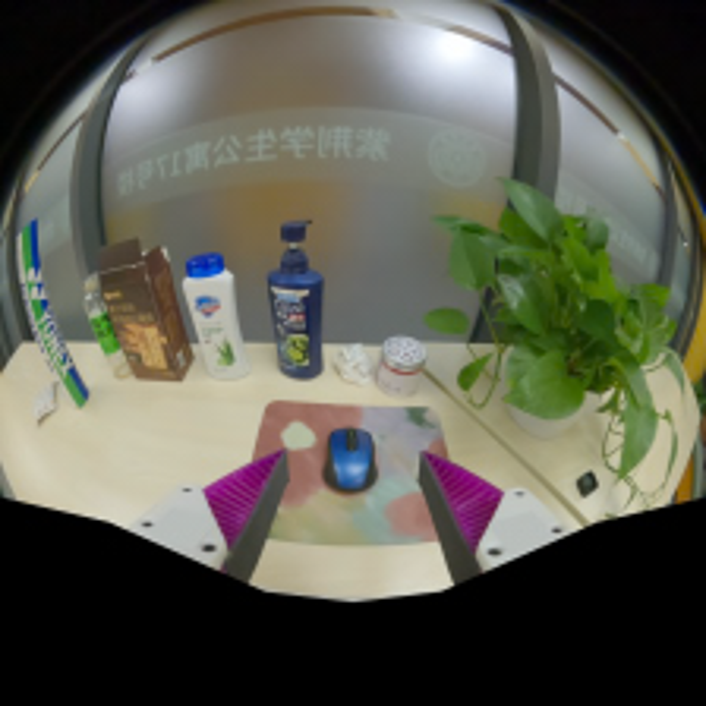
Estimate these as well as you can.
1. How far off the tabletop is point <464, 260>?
Its height is 21.8 cm.
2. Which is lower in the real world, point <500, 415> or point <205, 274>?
Point <500, 415> is lower.
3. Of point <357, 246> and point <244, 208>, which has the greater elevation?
Point <244, 208> is higher.
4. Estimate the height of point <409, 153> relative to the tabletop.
It's 35.8 cm up.
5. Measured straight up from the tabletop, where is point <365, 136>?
It's 38.1 cm up.
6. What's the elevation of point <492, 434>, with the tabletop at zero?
It's 0.0 cm up.
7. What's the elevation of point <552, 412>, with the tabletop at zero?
Its height is 17.0 cm.
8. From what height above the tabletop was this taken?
It's 31.6 cm up.
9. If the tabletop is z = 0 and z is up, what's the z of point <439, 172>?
It's 33.1 cm up.
